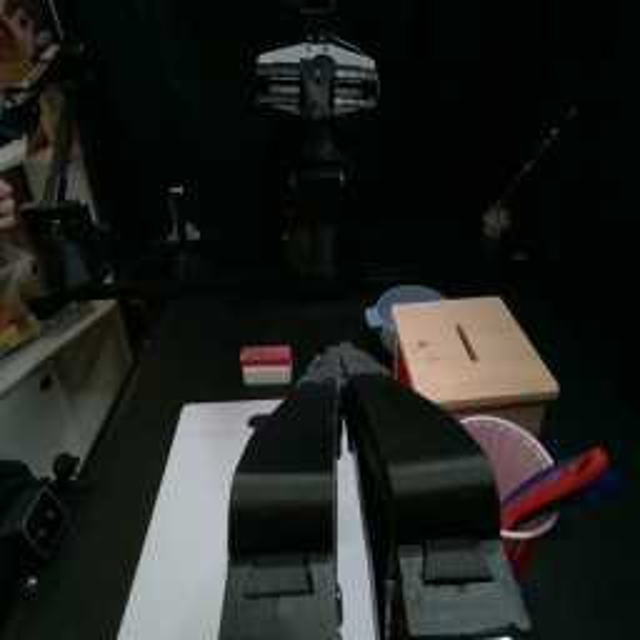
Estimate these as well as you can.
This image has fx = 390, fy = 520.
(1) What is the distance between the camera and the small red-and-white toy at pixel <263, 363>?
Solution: The camera is separated from the small red-and-white toy at pixel <263, 363> by 56.5cm.
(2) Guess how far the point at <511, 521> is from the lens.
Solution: Relative to the camera, the point at <511, 521> sits at a depth of 31.2cm.
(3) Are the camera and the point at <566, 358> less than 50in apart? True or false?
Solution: true
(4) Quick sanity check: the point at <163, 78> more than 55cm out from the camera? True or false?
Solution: true
